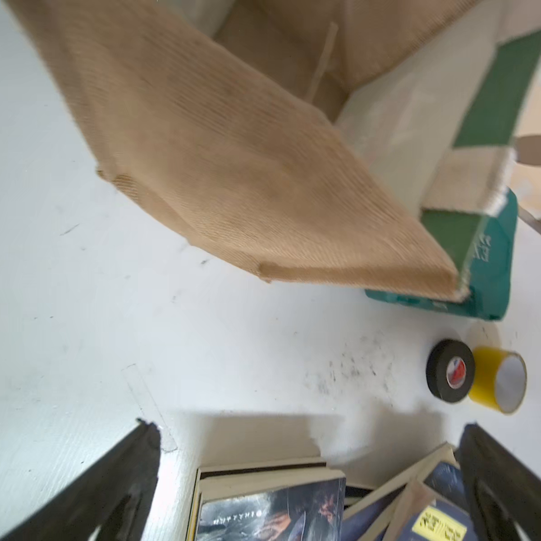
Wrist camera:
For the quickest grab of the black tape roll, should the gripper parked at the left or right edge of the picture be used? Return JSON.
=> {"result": "right"}
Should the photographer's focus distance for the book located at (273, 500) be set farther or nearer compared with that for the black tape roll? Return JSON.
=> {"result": "nearer"}
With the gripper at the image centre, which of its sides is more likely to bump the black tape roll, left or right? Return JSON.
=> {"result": "right"}
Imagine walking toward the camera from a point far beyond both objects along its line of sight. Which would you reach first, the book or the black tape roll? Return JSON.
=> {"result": "the black tape roll"}
